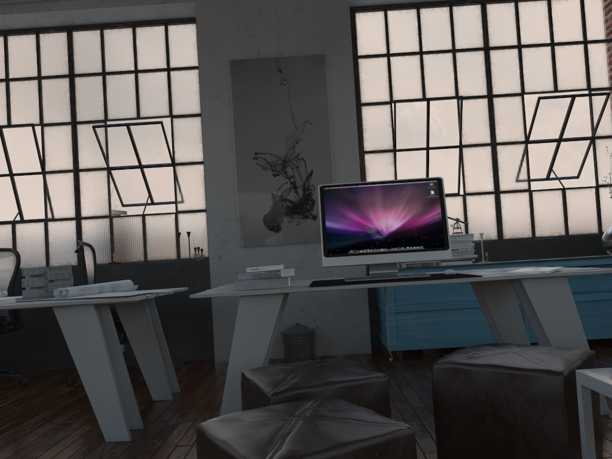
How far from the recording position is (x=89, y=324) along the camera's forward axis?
261 centimetres

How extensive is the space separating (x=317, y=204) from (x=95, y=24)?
8.93ft

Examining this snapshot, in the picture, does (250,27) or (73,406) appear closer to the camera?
(73,406)

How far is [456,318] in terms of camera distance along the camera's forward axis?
4.15 meters

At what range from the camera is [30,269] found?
313cm

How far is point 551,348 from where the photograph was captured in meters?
2.05

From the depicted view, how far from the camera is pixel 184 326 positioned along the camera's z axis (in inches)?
187

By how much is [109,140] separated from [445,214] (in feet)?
10.5

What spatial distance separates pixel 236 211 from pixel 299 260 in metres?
0.69

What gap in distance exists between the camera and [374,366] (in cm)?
400

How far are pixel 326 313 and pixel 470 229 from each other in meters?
1.56

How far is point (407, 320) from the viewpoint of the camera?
4148mm

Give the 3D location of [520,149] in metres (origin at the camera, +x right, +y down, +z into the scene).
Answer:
(1.99, -0.88, 4.92)

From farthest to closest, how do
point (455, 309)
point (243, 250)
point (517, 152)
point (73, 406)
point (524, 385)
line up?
1. point (517, 152)
2. point (243, 250)
3. point (455, 309)
4. point (73, 406)
5. point (524, 385)

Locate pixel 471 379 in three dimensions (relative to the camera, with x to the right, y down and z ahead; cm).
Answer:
(59, 48, 188)

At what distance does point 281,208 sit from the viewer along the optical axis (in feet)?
15.1

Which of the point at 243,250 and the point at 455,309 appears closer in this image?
the point at 455,309

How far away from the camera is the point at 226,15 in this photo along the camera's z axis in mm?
4672

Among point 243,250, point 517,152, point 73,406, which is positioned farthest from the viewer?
point 517,152

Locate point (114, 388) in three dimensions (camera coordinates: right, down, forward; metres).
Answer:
(-0.93, 0.70, 2.59)

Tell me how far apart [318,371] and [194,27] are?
13.5ft

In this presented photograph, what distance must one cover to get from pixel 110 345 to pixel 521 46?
4413 mm

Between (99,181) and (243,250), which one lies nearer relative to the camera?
(243,250)
